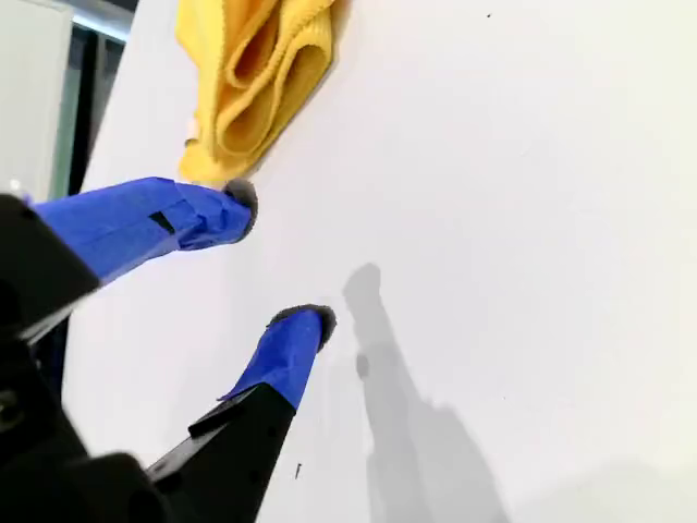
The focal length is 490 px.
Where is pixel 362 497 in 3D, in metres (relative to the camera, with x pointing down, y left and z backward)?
(0.071, -0.003, -0.148)

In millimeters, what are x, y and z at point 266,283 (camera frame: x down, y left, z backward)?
(10, 38, -218)

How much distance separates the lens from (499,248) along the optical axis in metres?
0.125

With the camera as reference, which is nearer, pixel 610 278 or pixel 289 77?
pixel 610 278

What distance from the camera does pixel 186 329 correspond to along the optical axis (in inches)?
10.97

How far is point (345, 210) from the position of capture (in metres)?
0.180

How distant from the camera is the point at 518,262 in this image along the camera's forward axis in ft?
0.393

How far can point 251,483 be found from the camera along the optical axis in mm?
85

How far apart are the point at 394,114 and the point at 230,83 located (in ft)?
0.340

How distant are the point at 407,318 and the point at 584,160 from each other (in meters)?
0.063

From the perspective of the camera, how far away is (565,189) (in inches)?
4.47

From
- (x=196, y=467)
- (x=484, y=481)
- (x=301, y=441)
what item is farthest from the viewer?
(x=301, y=441)

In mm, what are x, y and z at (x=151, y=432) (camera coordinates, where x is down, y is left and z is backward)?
(101, 118, -291)

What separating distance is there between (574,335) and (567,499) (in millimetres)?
33

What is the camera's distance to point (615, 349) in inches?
3.89

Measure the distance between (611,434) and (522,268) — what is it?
4.0 centimetres

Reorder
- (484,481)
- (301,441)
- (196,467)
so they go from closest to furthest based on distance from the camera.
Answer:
(196,467) < (484,481) < (301,441)

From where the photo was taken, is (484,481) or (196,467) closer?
(196,467)

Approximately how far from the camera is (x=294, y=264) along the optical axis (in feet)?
0.664

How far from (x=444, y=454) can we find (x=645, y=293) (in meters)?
0.063

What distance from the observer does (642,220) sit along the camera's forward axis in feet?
0.327

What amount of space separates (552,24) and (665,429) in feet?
0.319
